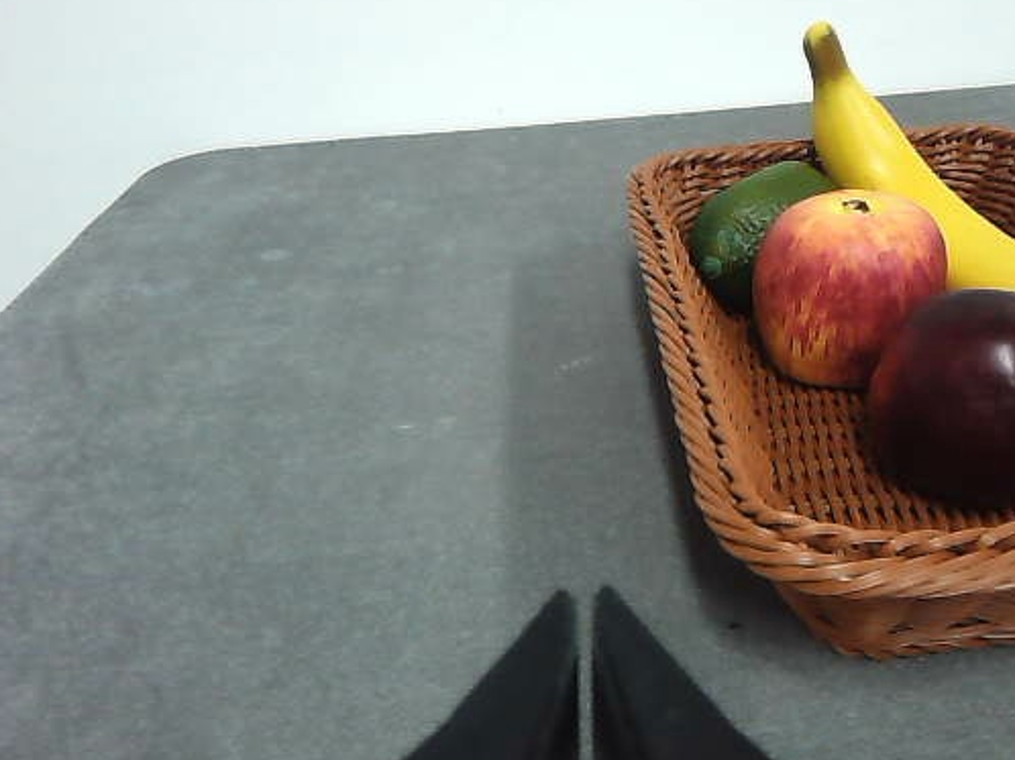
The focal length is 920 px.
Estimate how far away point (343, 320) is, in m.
0.452
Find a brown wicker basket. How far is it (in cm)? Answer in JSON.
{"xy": [889, 571], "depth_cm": 20.7}
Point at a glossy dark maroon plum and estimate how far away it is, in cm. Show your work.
Position in the image: (975, 408)
Edge pixels: (977, 290), (977, 506)
Size in pixels = 506 - 290 = 216 px
Actual size ≈ 6.6 cm
Distance = focal length × actual size / size in pixels = 920 × 6.6 / 216 = 28.1 cm
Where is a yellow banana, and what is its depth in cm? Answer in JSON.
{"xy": [867, 153], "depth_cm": 39.3}
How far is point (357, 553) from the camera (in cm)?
30.9
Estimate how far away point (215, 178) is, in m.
0.652
